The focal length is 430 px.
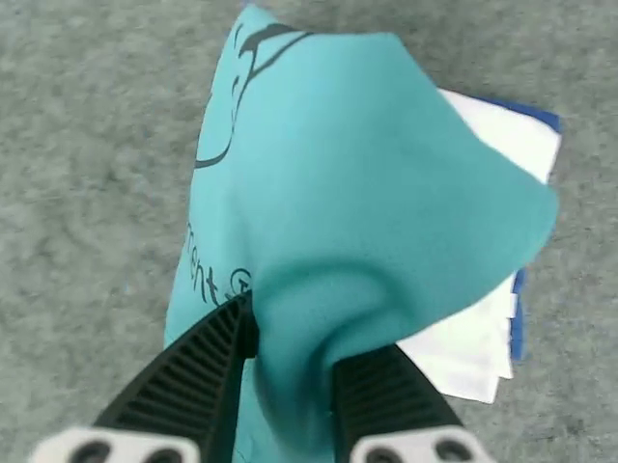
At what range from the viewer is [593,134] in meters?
0.295

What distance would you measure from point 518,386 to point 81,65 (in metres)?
0.338

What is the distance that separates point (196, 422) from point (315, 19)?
0.835 feet

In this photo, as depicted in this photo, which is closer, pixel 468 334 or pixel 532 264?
pixel 468 334

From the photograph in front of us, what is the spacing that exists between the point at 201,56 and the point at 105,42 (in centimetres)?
5.5

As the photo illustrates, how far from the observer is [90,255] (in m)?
0.256

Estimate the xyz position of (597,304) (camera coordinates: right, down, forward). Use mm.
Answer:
(190, 49, 297)

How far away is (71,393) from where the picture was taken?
0.834ft

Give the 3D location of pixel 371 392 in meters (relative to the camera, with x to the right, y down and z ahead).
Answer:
(0.011, 0.033, 0.091)

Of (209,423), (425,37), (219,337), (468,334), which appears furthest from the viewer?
(425,37)

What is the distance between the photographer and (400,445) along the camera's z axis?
73 millimetres

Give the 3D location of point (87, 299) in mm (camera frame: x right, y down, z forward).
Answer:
(-135, 40, 256)

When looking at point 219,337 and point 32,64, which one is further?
point 32,64

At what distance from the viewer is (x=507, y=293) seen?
247 millimetres

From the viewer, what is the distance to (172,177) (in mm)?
261

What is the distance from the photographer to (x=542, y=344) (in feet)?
0.954

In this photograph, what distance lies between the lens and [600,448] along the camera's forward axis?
29.7 cm

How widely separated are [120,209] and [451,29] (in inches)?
9.30

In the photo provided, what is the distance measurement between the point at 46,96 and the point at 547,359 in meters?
0.353

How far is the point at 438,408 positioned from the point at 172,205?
0.701 ft

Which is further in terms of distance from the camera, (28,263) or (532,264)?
(532,264)

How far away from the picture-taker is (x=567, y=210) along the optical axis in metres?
0.293

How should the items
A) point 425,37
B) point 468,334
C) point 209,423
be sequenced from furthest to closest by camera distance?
point 425,37, point 468,334, point 209,423
